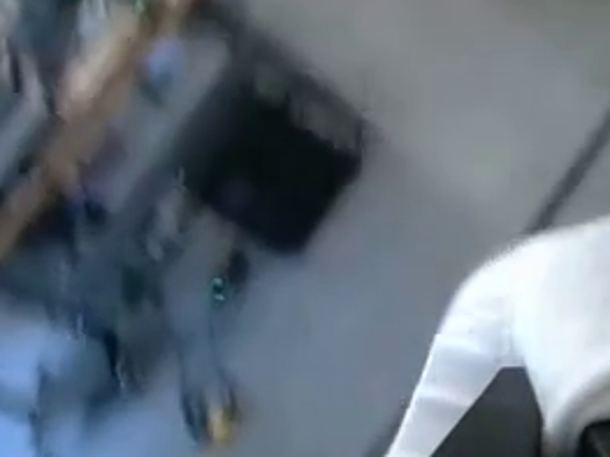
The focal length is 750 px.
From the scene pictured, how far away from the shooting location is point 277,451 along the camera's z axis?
8.938 ft

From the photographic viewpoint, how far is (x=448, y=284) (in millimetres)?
2456

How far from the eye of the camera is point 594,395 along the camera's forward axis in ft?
0.268

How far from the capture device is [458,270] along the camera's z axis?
8.038ft

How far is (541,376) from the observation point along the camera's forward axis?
3.61 inches

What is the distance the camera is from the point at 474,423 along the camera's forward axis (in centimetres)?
8.1

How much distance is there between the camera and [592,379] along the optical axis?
8.3 centimetres
